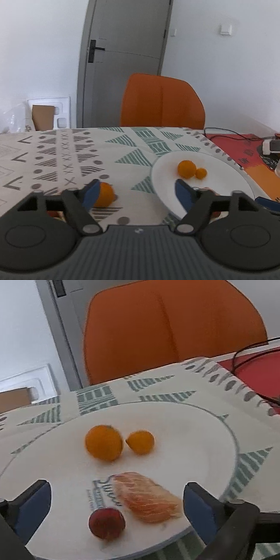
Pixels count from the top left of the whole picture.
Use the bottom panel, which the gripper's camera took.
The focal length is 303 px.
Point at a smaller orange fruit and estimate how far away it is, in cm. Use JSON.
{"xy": [140, 442], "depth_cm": 28.4}
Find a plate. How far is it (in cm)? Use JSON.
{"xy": [208, 426], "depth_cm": 25.5}
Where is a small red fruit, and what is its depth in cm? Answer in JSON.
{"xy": [106, 523], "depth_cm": 19.3}
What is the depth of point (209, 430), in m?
0.252
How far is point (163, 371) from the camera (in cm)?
50.3
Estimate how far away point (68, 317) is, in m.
1.606
